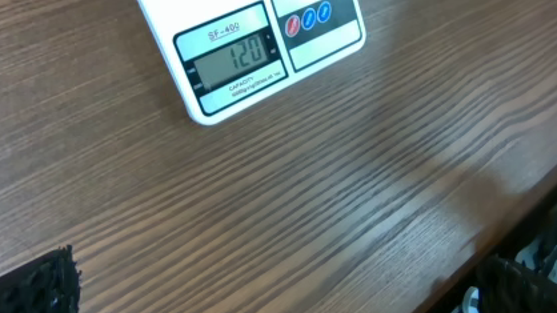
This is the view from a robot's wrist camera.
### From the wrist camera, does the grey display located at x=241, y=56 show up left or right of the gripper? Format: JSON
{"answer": "left"}

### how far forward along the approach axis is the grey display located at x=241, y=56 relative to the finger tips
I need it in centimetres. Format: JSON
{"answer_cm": 20.1}

